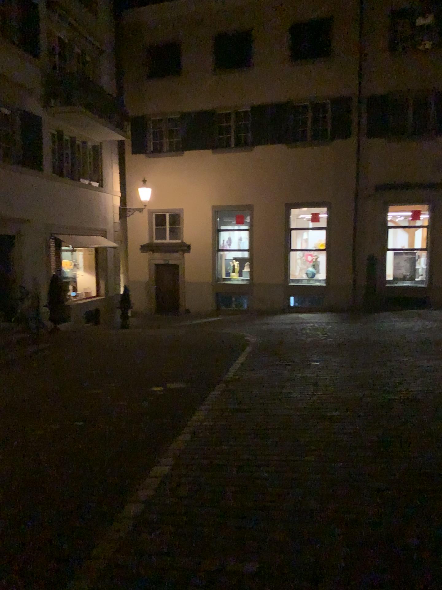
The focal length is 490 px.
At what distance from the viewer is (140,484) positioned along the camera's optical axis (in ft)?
11.8

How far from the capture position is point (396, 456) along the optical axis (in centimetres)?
391

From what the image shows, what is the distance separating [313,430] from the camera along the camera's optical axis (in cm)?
460

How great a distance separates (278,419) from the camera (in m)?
4.98

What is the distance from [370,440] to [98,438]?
2452 millimetres

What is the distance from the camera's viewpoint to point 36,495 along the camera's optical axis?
3406 mm

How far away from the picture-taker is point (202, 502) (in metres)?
3.30

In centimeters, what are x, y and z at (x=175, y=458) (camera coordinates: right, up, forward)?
(-38, -142, 408)

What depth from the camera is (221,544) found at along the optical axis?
2777 mm

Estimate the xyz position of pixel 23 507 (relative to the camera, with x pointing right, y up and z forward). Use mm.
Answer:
(-1300, -1441, 3229)

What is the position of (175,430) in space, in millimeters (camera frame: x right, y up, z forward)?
(-439, -1386, 4766)

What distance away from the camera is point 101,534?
2873 mm

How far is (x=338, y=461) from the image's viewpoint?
12.7ft

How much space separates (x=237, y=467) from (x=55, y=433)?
184 centimetres
